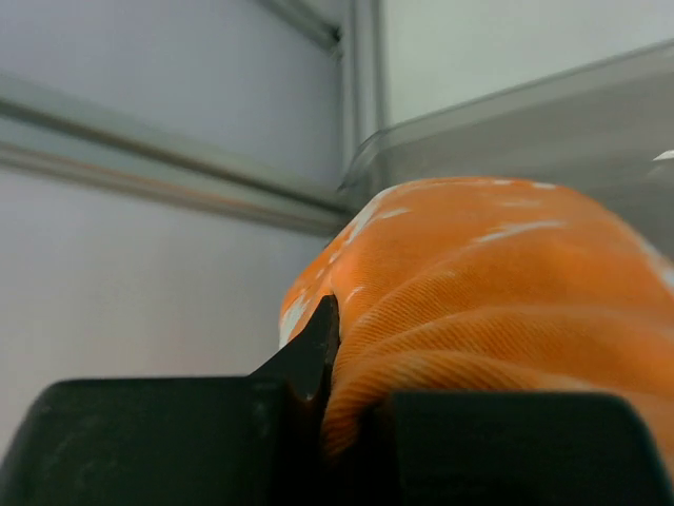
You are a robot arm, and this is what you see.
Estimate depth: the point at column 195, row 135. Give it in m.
Roughly 0.413 metres.
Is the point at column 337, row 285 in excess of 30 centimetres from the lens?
No.
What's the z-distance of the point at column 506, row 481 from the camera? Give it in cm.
Roughly 2.9 centimetres.
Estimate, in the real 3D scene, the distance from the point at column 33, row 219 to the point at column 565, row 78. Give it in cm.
Roughly 38.5 centimetres.
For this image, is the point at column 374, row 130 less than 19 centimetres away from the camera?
No.
